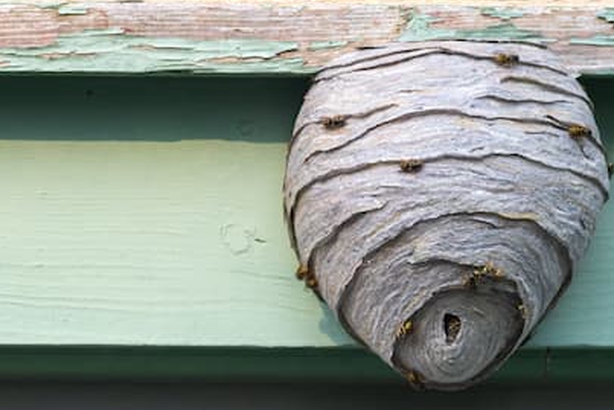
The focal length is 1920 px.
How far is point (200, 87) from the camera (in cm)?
105.9
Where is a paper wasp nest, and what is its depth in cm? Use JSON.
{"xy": [442, 200], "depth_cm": 97.2}
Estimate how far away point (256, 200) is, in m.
1.06
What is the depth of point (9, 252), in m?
1.05
